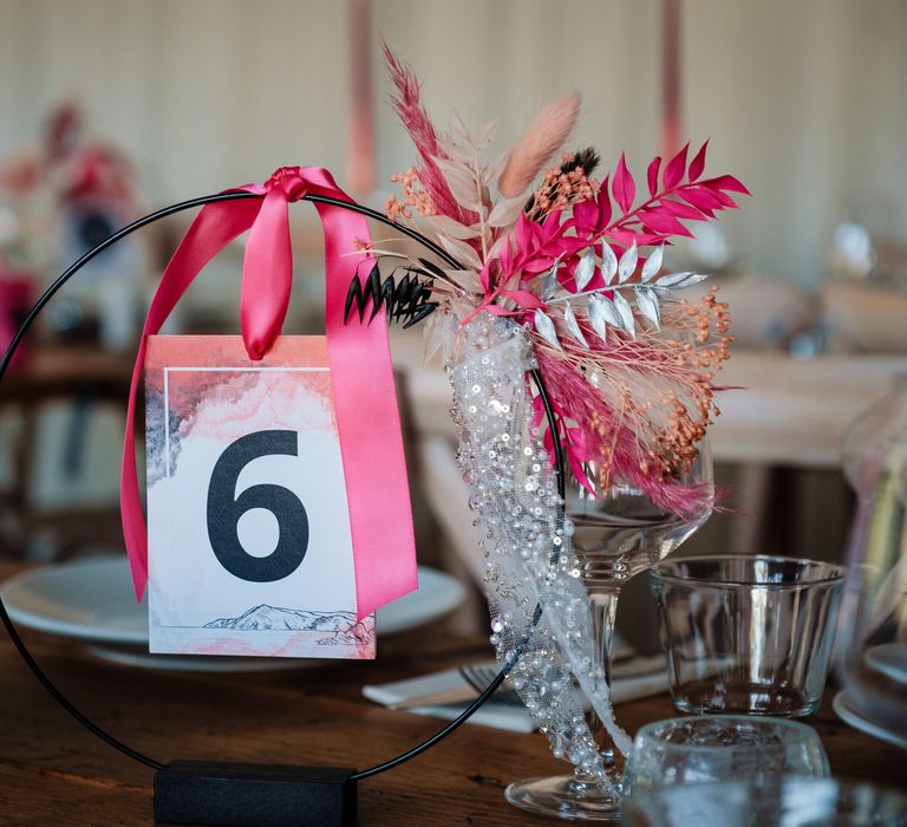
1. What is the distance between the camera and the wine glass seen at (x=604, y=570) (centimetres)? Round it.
84 cm
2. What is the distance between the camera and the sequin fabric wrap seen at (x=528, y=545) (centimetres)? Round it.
78 cm
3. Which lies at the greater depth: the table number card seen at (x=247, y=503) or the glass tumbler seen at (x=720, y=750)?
the table number card
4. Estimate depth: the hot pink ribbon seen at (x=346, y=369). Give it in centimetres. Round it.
81 cm
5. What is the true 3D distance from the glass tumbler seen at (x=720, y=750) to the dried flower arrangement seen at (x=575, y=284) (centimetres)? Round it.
22 cm
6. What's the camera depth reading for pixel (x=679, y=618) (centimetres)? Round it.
89 cm
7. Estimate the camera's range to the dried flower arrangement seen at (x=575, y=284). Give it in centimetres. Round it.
78 cm
